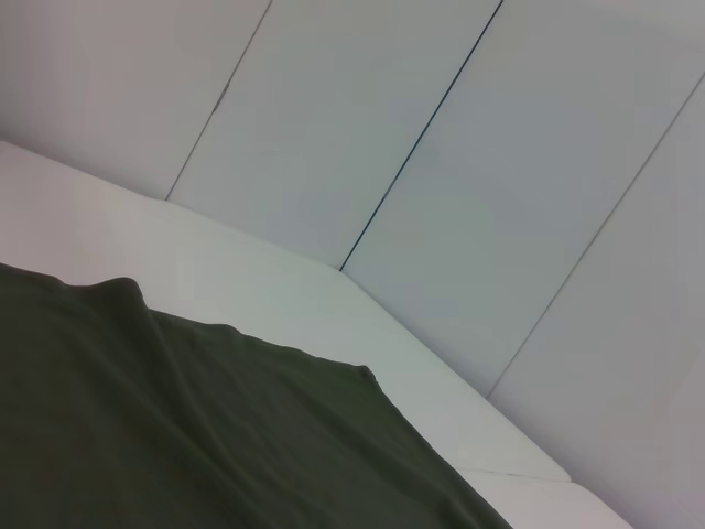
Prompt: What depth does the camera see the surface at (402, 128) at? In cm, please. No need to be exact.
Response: Estimated at 121 cm.

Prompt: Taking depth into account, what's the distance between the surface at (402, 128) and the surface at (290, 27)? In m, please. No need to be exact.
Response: They're about 0.30 m apart.

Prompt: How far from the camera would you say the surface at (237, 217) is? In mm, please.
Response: About 1100 mm.

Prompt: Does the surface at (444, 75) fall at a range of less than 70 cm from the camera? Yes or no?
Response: no

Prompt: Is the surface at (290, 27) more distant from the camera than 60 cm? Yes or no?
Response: yes

